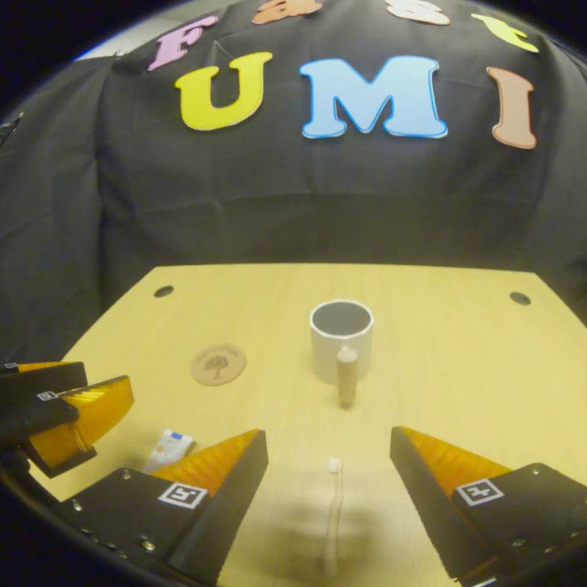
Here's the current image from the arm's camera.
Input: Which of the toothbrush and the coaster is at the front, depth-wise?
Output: toothbrush
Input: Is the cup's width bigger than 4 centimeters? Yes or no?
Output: yes
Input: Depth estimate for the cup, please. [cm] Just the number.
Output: 36.7
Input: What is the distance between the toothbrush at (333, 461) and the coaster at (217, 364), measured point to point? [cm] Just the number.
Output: 23.0
